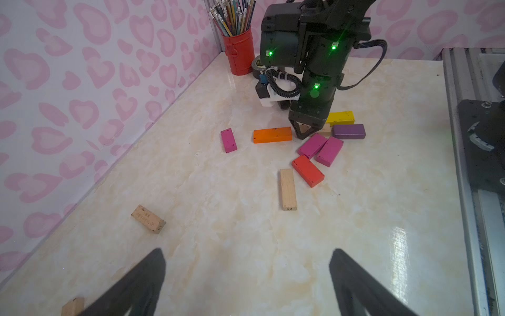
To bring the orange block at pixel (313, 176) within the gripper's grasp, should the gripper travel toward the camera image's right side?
yes
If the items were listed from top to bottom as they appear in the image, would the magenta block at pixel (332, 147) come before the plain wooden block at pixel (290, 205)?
yes
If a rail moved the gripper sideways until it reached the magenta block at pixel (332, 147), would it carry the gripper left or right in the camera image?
right
